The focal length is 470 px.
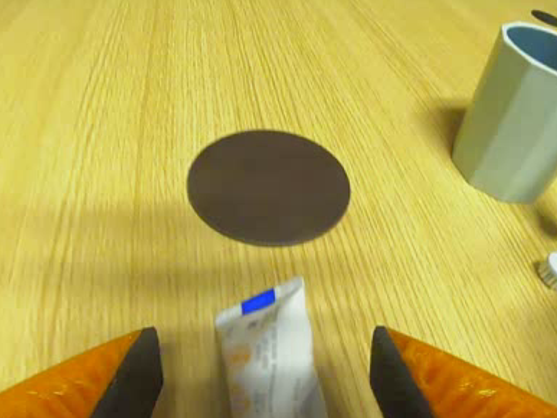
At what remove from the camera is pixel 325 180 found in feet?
0.826

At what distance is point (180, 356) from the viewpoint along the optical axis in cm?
18.0

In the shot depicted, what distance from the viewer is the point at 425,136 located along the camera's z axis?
29.2cm

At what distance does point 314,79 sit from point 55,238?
0.214 metres

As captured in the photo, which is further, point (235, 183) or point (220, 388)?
point (235, 183)

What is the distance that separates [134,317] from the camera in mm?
189

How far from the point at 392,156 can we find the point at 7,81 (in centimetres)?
27.5

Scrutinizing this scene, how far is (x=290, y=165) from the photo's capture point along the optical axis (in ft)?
0.843

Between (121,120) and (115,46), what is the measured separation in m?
0.100

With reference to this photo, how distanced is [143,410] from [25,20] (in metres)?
0.383

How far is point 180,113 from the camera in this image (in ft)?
0.912

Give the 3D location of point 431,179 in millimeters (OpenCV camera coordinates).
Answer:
(91, -18, 265)

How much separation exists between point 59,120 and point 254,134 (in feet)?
0.408

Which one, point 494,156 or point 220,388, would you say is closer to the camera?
point 220,388

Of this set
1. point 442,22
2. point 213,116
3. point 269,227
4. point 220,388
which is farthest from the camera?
point 442,22

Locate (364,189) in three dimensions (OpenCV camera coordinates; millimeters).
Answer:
(48, -12, 254)

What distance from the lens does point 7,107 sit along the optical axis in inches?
10.38

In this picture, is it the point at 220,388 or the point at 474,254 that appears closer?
the point at 220,388

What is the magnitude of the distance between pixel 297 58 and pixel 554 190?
21.9 cm

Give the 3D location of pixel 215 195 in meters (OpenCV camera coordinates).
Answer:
(-0.033, -0.008, 0.236)

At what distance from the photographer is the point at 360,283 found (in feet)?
0.704

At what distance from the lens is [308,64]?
1.088 ft

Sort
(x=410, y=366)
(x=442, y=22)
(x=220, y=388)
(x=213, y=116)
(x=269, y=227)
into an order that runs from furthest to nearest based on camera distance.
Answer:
(x=442, y=22), (x=213, y=116), (x=269, y=227), (x=220, y=388), (x=410, y=366)
